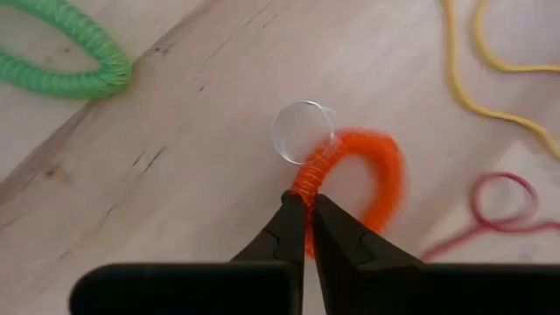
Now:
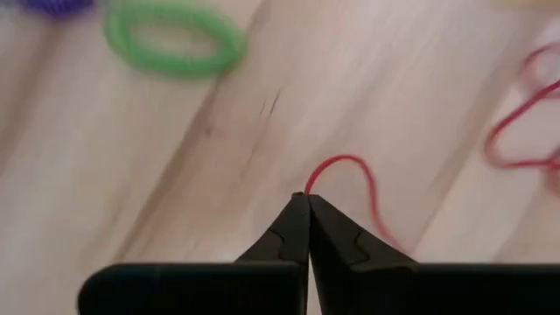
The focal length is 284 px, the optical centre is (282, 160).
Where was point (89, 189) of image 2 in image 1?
out of view
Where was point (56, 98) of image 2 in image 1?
out of view
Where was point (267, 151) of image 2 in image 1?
[127, 216]
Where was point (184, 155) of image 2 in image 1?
[4, 194]
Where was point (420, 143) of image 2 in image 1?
hidden
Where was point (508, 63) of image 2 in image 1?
[455, 179]
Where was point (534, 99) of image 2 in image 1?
[473, 227]
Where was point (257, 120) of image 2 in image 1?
[125, 172]
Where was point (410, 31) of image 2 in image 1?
[352, 113]
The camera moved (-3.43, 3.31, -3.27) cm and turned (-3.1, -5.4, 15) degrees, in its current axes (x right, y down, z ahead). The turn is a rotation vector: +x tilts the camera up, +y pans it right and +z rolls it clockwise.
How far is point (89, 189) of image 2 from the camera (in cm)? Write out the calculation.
In image 1: out of view, so can't triangulate
Depth ≈ 14.0 cm
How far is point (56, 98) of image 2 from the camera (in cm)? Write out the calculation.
In image 1: out of view, so can't triangulate
Depth ≈ 13.6 cm
